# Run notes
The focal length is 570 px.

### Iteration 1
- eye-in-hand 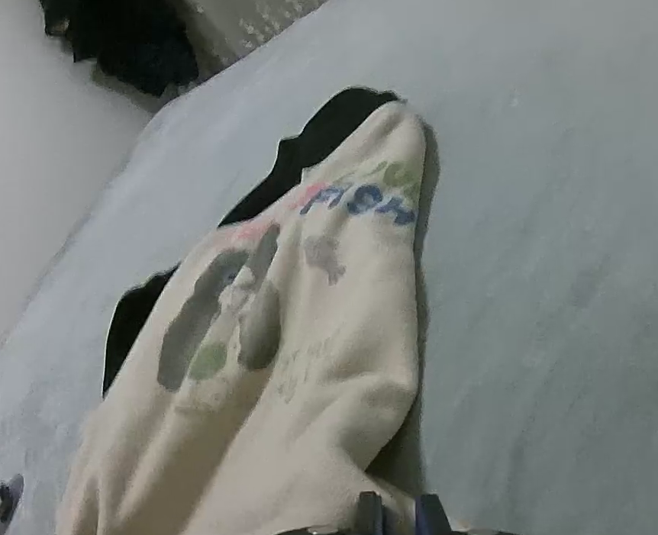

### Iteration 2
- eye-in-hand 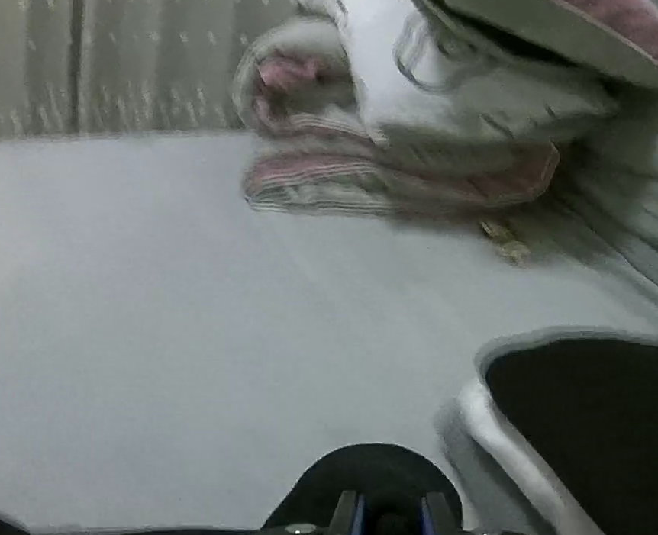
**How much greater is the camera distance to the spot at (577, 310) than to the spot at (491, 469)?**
26.8cm

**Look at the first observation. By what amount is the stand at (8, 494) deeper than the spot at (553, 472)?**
39.3cm

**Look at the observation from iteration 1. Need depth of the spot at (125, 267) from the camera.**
82.7cm

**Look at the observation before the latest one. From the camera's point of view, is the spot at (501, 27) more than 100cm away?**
no

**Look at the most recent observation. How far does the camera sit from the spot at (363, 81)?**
72.0cm

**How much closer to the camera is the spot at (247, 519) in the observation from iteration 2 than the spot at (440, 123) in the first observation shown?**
17.3cm

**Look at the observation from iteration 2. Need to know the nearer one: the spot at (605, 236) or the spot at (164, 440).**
the spot at (164, 440)

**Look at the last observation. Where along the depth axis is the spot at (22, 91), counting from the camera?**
205.0cm

